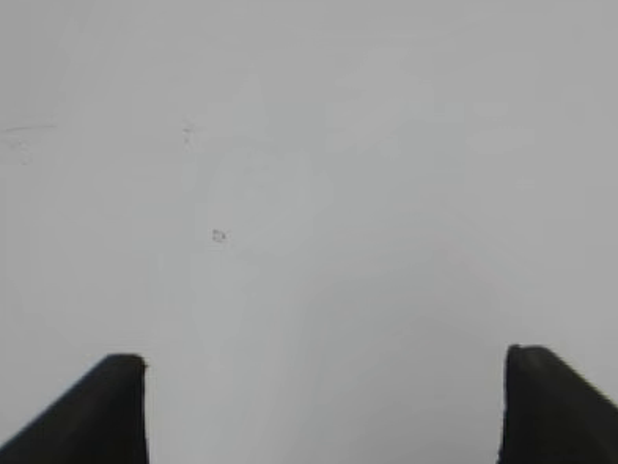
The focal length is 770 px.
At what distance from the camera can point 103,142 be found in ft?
1.471

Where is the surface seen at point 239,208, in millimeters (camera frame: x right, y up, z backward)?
(-37, 13, -420)

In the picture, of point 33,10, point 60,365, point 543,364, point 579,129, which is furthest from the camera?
point 33,10

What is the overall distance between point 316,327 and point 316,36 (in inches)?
8.62

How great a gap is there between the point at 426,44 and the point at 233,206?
0.597 feet

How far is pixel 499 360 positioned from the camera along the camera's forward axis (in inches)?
14.37

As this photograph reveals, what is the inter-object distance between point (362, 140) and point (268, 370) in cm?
15.8

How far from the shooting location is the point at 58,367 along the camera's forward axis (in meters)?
0.360

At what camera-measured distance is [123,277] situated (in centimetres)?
39.1

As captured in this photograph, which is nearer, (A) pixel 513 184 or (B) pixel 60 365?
(B) pixel 60 365

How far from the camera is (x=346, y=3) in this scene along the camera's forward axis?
0.529 m

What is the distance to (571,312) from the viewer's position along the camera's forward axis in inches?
15.04

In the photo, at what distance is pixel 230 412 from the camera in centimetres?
34.8

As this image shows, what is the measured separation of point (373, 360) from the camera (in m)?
0.364

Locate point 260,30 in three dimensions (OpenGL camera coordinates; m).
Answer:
(-0.032, 0.132, -0.511)

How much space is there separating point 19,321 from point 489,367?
226 mm

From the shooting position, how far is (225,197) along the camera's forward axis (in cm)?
42.5

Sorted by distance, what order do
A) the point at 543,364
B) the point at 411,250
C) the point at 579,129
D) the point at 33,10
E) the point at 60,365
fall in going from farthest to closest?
the point at 33,10, the point at 579,129, the point at 411,250, the point at 60,365, the point at 543,364

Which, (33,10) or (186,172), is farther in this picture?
(33,10)

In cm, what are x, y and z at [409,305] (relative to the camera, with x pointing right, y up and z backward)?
(5.0, -3.7, -38.3)

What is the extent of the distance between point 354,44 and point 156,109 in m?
0.136

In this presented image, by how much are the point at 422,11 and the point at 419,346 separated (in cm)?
25.9

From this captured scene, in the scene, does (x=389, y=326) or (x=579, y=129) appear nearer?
(x=389, y=326)
